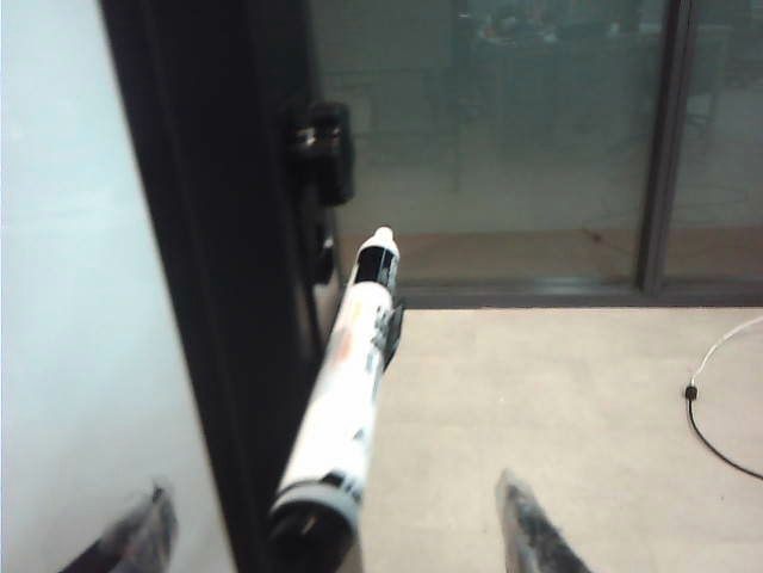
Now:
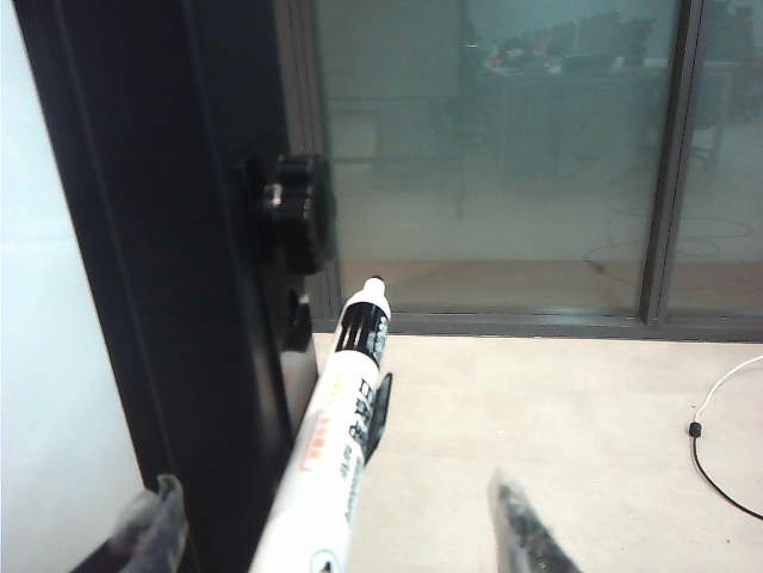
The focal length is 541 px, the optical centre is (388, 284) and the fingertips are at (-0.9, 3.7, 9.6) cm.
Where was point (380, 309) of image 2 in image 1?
[390, 252]
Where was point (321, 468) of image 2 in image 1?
[350, 367]
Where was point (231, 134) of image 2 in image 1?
[274, 85]
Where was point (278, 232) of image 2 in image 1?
[311, 168]
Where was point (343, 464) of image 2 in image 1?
[367, 366]
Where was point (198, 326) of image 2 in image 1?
[248, 247]
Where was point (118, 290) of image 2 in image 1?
[181, 221]
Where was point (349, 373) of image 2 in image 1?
[368, 299]
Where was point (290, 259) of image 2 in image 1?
[320, 192]
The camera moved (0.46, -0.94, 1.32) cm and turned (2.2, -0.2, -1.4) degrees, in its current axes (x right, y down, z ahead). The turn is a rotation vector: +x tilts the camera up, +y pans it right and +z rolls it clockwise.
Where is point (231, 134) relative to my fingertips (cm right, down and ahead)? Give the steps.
Same point in image 1: (274, 85)
Lens distortion: small
Corrected for the turn = (274, 85) rotated by (-2.2, 0.2, 1.4) degrees = (282, 106)
Shift in x = 282 - 231 = 51 px
Pixels from centre = 282 - 388 = -106 px
Depth = (focal length · move right - pixels from centre · move ahead) / shift = (541 · 0.46 - (-106) · 1.32) / 51 = (248.86 - (-139.92)) / 51 = 388.78 / 51 = 7.6 cm
Right of the camera = (x - centre x) · depth / focal length = (231 - 388) · 7.6 / 541 = -2.2 cm
Down from the camera = (y - centre y) · depth / focal length = (134 - 284) · 7.6 / 541 = -2.1 cm
Offset = (right, down, depth) - fingertips = (-2.2, -2.1, 7.6) - (-0.9, 3.7, 9.6) = (-1.3, -5.8, -2.0) cm
Would the fingertips close on that exact spot? no
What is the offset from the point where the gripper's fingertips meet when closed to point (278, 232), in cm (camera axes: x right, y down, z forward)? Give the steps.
Same point in image 1: (311, 168)
Lens distortion: small
Corrected for the turn = (311, 168) rotated by (-2.2, 0.2, 1.4) degrees = (316, 188)
Shift in y = 188 - 232 = -44 px
Pixels from centre = 188 - 284 = -96 px
Depth = (focal length · move down - pixels from centre · move ahead) / shift = (541 · (-0.94) - (-96) · 1.32) / (-44) = (-508.54 - (-126.72)) / (-44) = -381.82 / (-44) = 8.7 cm
Right of the camera = (x - centre x) · depth / focal length = (278 - 388) · 8.7 / 541 = -1.8 cm
Down from the camera = (y - centre y) · depth / focal length = (232 - 284) · 8.7 / 541 = -0.8 cm
Offset = (right, down, depth) - fingertips = (-1.8, -0.8, 8.7) - (-0.9, 3.7, 9.6) = (-0.9, -4.5, -0.9) cm
Would the fingertips close on that exact spot? no
